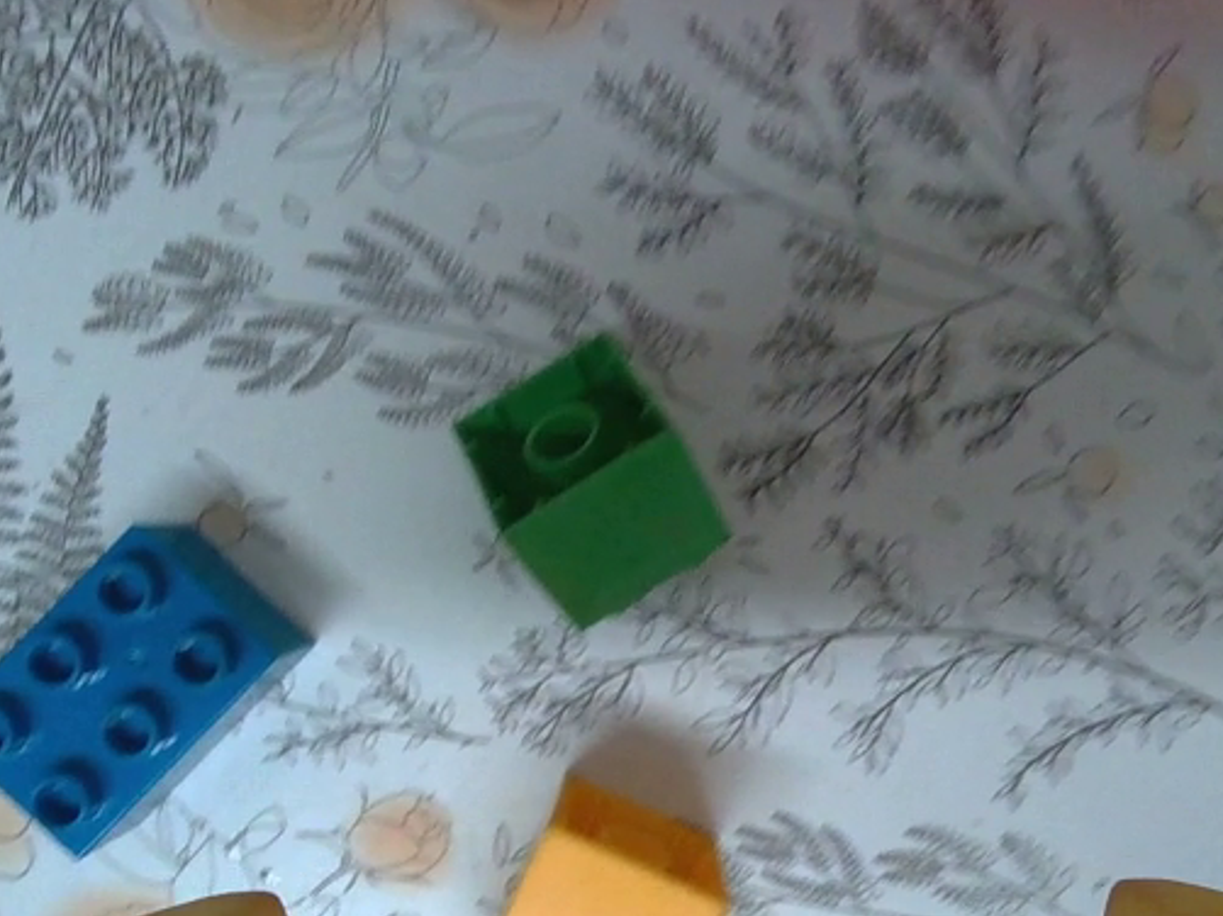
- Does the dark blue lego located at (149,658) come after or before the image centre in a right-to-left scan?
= after
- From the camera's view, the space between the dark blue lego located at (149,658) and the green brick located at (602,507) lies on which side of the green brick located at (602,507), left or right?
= left
